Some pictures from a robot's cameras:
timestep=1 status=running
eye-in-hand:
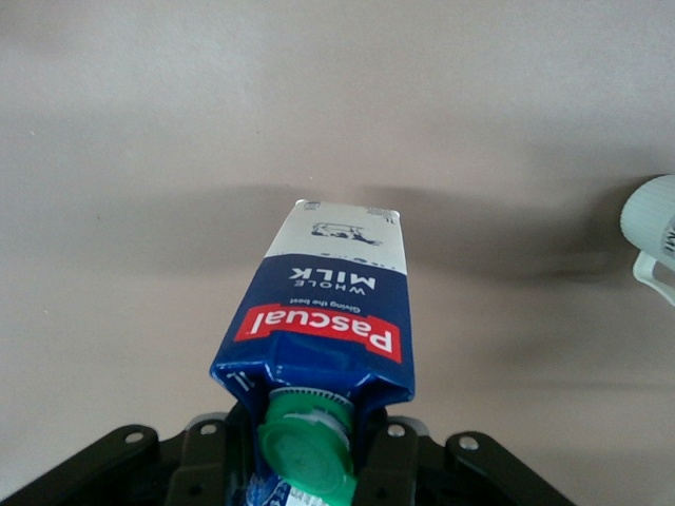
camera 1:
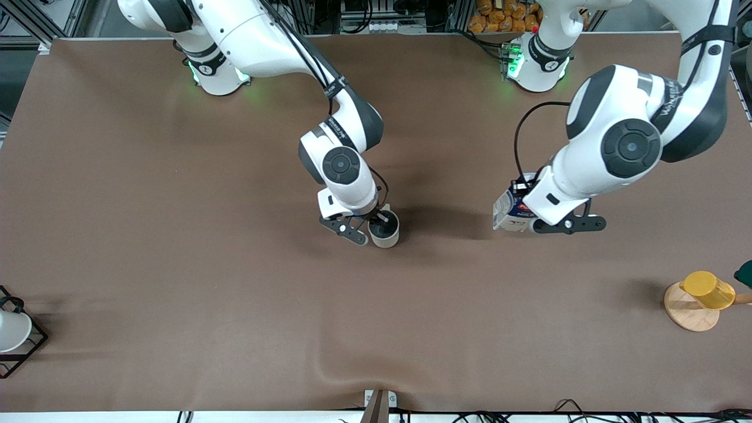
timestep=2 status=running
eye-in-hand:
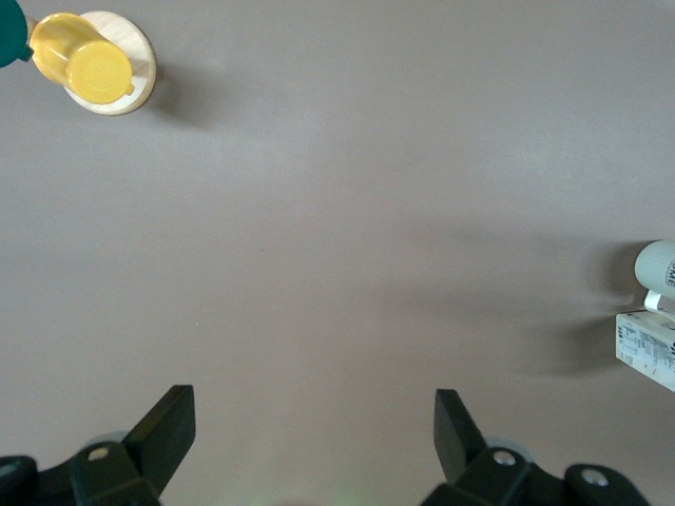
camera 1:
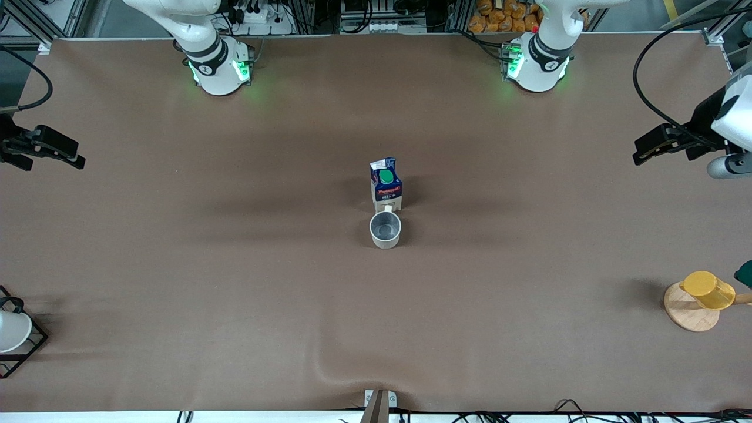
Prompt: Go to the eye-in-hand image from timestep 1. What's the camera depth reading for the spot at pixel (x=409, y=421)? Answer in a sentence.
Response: Measured from the camera, the spot at pixel (x=409, y=421) is 5.0in away.

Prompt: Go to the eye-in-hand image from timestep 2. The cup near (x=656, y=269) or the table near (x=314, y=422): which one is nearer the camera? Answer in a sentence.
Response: The nearer to the camera, of the cup near (x=656, y=269) and the table near (x=314, y=422), is the cup.

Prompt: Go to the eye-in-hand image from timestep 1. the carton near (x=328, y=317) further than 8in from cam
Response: no

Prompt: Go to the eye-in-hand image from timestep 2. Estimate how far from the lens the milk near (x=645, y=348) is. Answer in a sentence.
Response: The milk near (x=645, y=348) appears at a camera distance of 22.0in.

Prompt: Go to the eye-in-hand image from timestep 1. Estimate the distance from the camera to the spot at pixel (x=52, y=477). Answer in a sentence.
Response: From where the picture was taken, the spot at pixel (x=52, y=477) is about 3.7in away.

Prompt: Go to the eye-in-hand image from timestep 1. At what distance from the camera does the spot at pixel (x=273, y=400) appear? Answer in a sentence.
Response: The photo places the spot at pixel (x=273, y=400) at a depth of 4.8in.

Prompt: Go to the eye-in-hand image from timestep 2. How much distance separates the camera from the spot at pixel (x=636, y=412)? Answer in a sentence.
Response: The scene depth at the spot at pixel (x=636, y=412) is 25.2in.

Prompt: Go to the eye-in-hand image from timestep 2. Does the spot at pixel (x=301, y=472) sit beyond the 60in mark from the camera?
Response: no

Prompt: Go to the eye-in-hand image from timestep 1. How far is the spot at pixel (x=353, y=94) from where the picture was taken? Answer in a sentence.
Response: Relative to the camera, the spot at pixel (x=353, y=94) sits at a depth of 14.9in.

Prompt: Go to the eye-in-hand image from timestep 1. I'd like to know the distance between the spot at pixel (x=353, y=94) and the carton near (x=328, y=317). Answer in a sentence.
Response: From the spot at pixel (x=353, y=94) to the carton near (x=328, y=317) it is 11.8in.

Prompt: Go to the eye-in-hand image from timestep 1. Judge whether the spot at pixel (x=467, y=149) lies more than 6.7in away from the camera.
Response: yes

